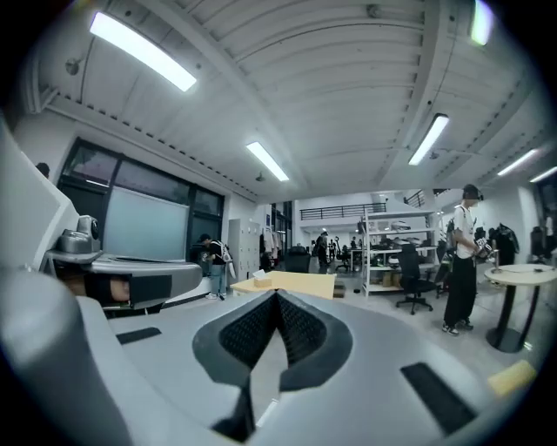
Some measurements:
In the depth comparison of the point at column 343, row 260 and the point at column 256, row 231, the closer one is the point at column 256, row 231.
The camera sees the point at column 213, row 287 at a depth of 2.3 m.
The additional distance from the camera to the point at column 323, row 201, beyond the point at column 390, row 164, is 3.5 m.
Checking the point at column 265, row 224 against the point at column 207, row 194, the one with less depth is the point at column 207, row 194.
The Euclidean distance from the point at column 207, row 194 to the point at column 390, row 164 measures 4.0 m.
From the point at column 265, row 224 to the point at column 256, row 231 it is 1.3 m.
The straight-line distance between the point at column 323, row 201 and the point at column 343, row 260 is 2.6 m.
